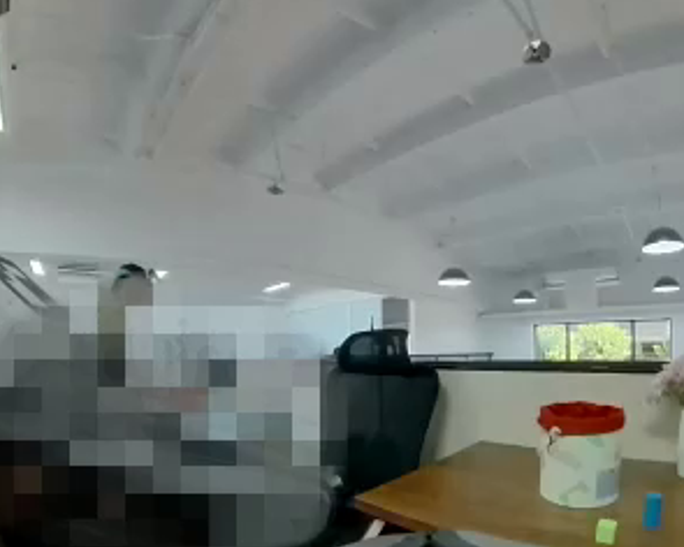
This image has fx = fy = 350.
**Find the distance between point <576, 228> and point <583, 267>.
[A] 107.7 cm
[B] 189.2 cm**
A

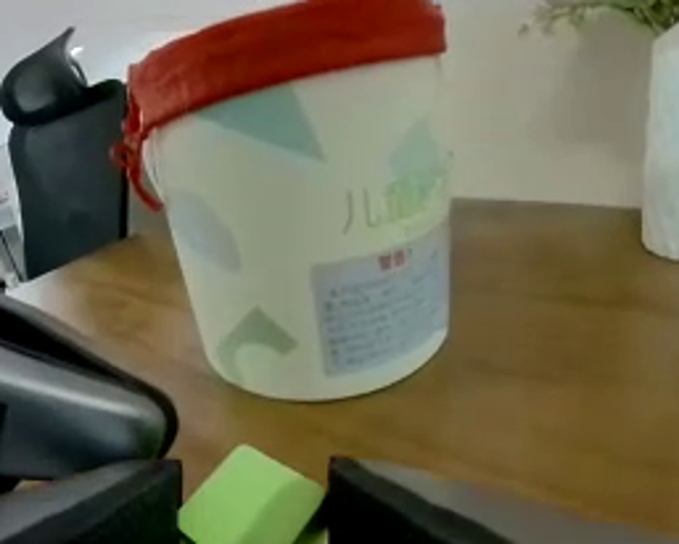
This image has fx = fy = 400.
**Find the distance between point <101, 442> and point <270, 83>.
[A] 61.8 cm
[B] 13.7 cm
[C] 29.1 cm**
B

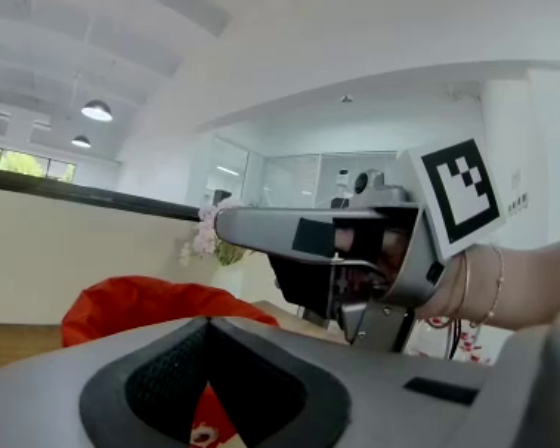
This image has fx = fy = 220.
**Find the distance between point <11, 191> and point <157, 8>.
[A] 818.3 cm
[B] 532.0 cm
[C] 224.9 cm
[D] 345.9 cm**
D

